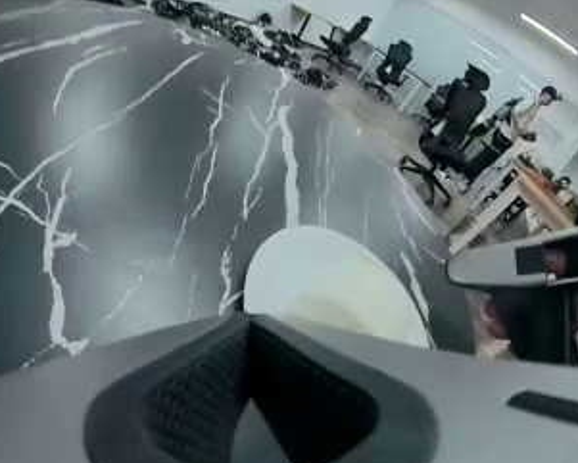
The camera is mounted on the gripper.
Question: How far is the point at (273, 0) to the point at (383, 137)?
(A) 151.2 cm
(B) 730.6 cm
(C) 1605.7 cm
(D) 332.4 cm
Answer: D

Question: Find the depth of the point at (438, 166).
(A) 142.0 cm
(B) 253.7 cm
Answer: B

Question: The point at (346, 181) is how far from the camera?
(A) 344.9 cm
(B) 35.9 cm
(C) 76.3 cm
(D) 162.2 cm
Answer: B

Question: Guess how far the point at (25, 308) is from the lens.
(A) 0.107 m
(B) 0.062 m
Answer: A

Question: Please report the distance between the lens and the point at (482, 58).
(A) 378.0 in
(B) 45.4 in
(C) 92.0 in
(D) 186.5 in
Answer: D

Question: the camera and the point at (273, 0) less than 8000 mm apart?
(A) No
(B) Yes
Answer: B

